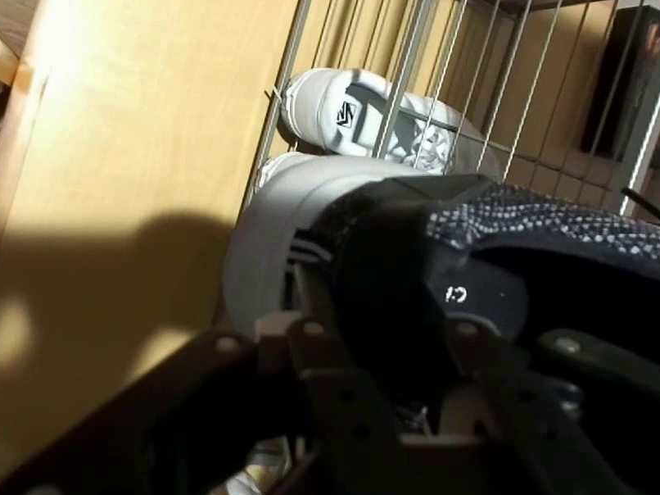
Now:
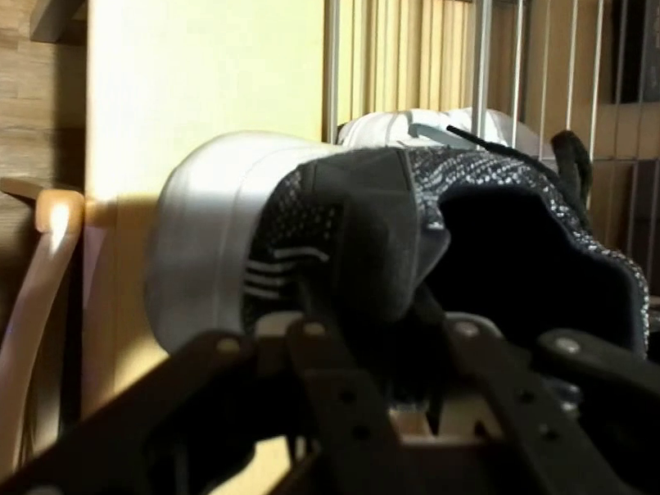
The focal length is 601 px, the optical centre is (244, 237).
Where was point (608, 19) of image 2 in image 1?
[594, 63]
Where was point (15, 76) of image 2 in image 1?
out of view
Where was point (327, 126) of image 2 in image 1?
[282, 68]
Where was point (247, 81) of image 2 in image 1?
[213, 0]
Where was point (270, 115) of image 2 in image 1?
[228, 41]
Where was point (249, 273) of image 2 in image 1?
moved
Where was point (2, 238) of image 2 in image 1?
out of view
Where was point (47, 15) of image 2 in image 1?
out of view
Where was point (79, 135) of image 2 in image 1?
hidden
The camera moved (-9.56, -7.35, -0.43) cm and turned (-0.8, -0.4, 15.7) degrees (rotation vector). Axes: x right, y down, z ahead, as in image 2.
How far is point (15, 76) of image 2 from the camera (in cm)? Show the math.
Match in image 1: out of view, so can't triangulate
Depth ≈ 125.7 cm
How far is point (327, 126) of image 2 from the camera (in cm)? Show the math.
Match in image 1: (282, 68)
Lens distortion: small
With the camera's turn undone = (282, 68) rotated by (0.8, 0.4, -15.7) degrees = (238, 54)
Disparity in x = 238 - 327 = -89 px
Pixels from centre = 238 - 244 = -6 px
Depth = (focal length × move right - pixels from centre × move ahead) / disparity = (601 × (-9.56) - (-6) × (-0.43)) / (-89) = (-5745.56 - 2.58) / (-89) = -5748.14 / (-89) = 64.6 cm
